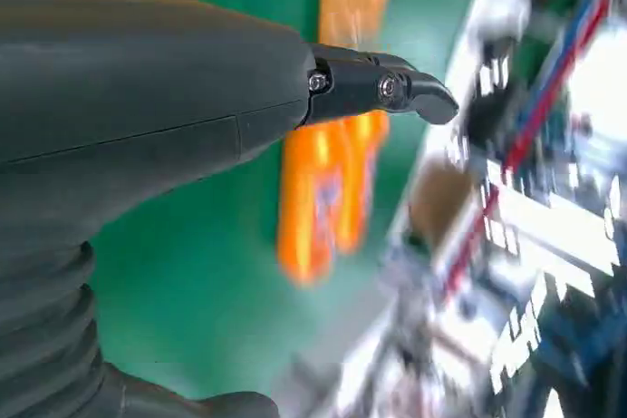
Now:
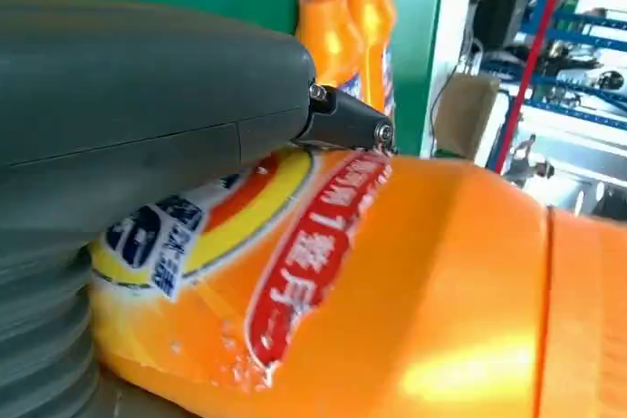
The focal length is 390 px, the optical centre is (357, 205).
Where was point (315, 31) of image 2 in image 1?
[308, 141]
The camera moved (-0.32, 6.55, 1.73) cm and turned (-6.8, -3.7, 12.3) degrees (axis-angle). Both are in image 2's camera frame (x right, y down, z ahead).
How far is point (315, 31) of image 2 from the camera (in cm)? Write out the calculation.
In image 1: (308, 141)
Lens distortion: small
Corrected for the turn = (308, 141) rotated by (6.8, 3.7, -12.3) degrees = (315, 103)
Parallax in y = 103 - 31 = 72 px
Pixels from centre = 103 - 205 = -102 px
Depth = (focal length · move down - pixels from centre · move ahead) / parallax = (390 · 6.55 - (-102) · 1.73) / 72 = (2554.5 - (-176.46)) / 72 = 2730.96 / 72 = 37.9 cm
